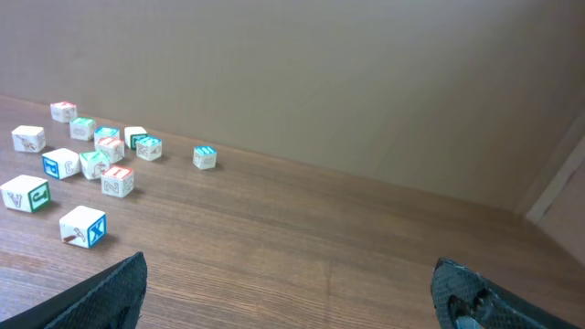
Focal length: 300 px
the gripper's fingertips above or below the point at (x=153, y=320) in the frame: above
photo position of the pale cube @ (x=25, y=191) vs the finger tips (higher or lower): higher
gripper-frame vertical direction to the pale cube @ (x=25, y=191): down
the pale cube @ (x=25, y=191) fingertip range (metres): 0.381
